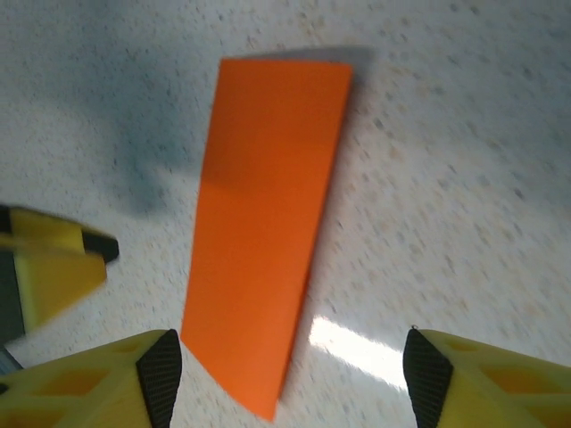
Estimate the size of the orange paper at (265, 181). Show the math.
True size: about 21.1 cm
Edges: (227, 391), (287, 61)
Size in the image = sqrt((287 - 227)^2 + (391 - 61)^2) = 335 px
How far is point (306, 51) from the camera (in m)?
0.178
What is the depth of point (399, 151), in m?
0.157
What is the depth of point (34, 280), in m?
0.141
